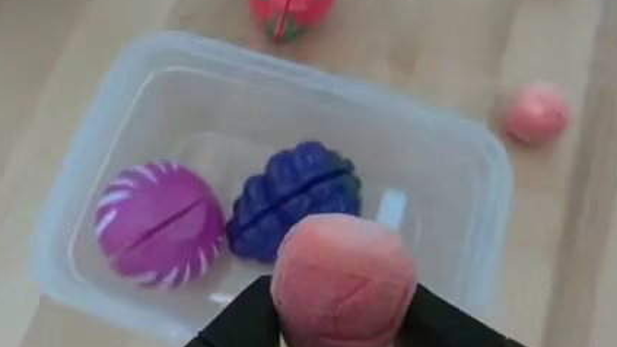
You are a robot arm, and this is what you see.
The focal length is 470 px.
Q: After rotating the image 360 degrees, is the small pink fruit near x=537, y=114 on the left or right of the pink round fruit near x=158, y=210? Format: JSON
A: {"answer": "right"}
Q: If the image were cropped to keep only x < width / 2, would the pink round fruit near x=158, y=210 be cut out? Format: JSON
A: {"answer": "no"}
